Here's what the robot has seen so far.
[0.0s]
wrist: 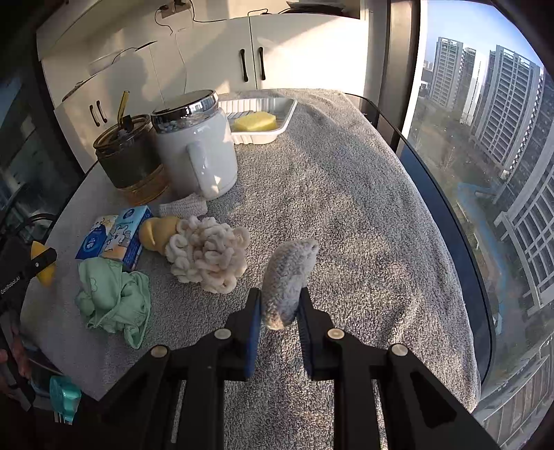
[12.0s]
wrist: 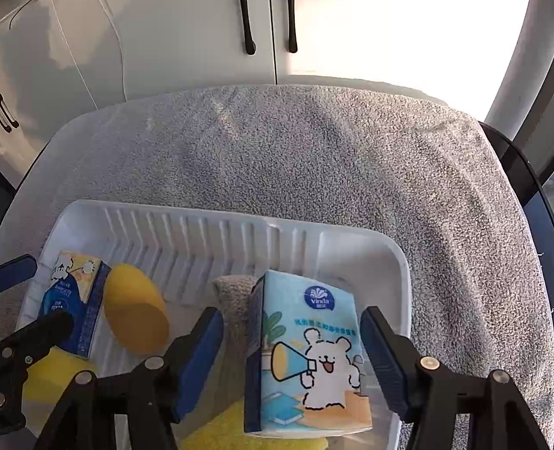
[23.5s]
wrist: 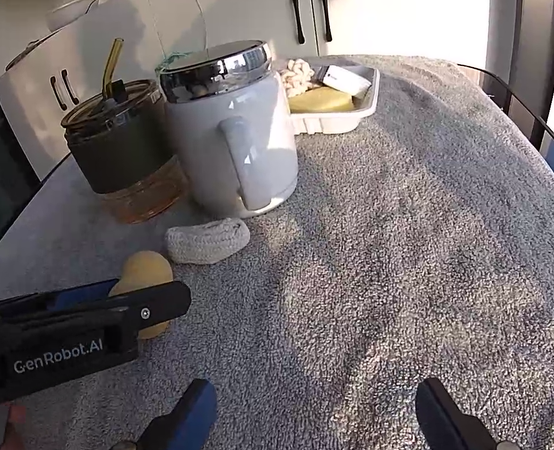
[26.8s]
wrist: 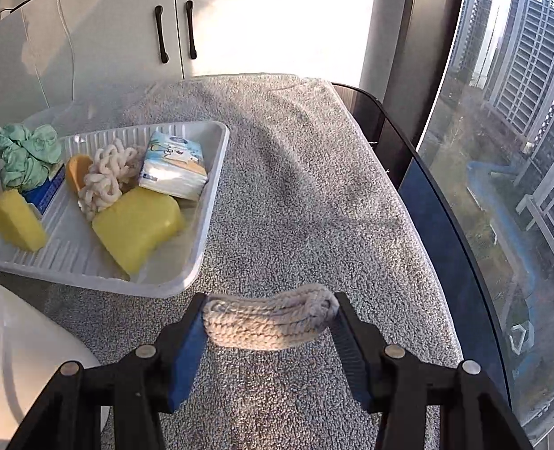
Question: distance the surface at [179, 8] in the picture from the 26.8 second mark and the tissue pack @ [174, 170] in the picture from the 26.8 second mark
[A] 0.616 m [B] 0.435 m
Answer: B

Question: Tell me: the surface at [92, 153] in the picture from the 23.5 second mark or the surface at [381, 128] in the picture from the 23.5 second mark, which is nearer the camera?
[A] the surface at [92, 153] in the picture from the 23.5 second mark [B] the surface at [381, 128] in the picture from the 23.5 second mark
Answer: A

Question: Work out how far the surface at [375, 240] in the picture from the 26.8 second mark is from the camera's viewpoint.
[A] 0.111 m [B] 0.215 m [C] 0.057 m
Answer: B

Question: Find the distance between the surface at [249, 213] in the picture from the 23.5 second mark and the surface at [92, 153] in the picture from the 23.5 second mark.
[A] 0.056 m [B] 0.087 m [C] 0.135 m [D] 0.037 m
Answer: C

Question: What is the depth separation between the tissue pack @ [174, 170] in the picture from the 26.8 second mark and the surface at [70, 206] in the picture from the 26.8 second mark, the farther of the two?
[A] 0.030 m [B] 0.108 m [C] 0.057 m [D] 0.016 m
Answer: A

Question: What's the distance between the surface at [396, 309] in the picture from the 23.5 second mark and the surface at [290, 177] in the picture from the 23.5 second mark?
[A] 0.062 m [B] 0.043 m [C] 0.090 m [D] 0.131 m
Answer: D

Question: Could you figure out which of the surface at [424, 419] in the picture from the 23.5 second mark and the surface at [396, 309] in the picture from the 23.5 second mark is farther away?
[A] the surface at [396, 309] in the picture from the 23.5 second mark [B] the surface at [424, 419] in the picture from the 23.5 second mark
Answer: A

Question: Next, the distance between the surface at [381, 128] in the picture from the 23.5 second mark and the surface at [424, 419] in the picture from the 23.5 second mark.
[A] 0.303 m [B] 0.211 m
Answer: A

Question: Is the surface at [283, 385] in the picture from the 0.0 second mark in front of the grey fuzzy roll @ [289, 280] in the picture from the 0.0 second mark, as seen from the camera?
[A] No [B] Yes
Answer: A

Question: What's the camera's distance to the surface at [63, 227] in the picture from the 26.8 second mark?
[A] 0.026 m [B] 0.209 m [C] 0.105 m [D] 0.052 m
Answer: B

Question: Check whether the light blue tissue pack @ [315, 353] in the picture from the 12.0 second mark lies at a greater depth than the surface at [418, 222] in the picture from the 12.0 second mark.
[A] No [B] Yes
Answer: A

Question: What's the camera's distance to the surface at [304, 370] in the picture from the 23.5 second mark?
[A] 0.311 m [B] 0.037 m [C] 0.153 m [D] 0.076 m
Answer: C

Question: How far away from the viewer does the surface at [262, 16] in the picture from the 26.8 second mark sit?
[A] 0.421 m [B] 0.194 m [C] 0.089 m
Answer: A

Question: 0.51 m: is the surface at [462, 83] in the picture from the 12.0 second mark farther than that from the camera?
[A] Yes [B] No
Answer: B

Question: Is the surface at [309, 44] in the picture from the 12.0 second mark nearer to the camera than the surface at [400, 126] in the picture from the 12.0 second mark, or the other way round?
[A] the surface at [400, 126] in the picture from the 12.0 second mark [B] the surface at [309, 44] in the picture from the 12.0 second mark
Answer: A

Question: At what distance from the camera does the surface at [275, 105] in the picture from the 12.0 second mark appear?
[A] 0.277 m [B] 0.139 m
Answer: A

